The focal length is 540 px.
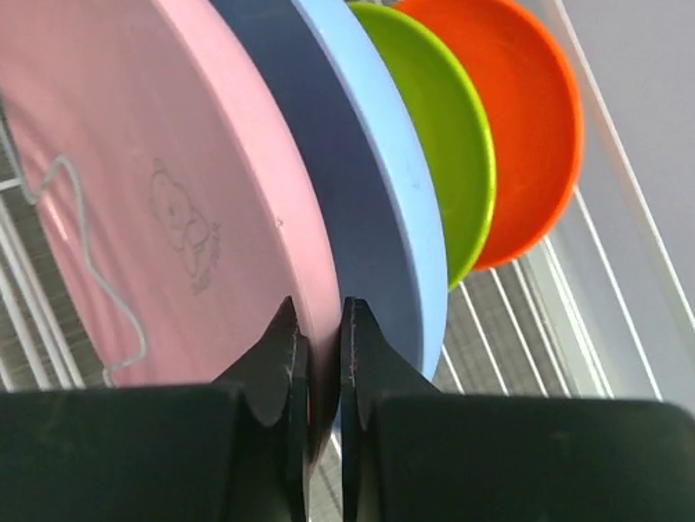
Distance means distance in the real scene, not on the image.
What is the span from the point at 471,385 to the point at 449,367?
0.02m

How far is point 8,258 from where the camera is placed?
0.26 metres

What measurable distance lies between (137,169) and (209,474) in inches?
6.34

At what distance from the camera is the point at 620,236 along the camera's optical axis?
17.74 inches

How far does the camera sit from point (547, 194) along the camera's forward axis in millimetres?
268

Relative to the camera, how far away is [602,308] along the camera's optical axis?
45.0 cm

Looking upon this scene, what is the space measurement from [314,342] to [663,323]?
0.43 m

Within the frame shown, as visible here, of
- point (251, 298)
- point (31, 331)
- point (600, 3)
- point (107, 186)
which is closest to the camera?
point (251, 298)

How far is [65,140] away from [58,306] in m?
0.10

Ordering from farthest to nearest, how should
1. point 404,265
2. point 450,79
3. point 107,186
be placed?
point 450,79
point 107,186
point 404,265

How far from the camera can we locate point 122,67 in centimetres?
15.8

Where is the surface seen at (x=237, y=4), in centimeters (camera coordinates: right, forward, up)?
(-3.2, 15.2, 7.3)

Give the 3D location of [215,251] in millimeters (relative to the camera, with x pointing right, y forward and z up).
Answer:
(-40, 165, 3)

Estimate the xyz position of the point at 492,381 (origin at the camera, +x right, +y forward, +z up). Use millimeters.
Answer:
(100, 380, -83)

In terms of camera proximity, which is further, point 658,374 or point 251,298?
point 658,374

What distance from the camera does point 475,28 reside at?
266mm

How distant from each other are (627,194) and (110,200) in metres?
0.39

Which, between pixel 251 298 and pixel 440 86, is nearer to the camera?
pixel 251 298

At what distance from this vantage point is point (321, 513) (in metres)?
0.31

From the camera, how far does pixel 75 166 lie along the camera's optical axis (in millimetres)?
206

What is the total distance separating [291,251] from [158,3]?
5.4cm

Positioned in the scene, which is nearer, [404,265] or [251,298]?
[404,265]

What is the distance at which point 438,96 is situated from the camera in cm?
23.2
